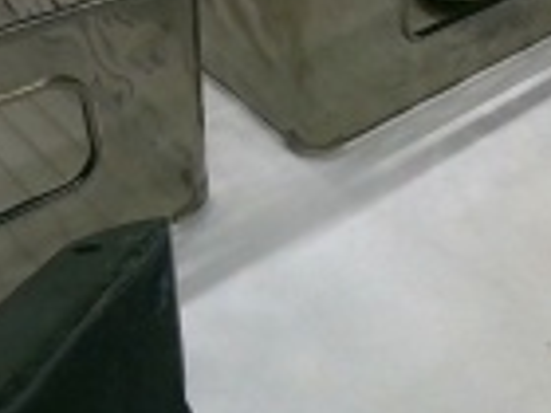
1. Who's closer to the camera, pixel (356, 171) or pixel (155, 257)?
pixel (155, 257)
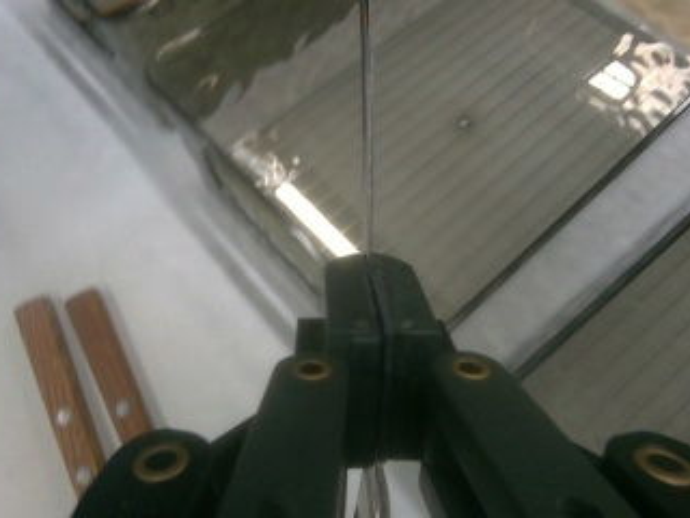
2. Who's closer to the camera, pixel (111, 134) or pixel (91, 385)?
pixel (91, 385)
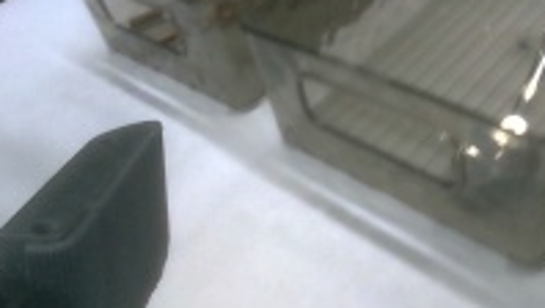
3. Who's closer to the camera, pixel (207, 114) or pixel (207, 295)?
pixel (207, 295)
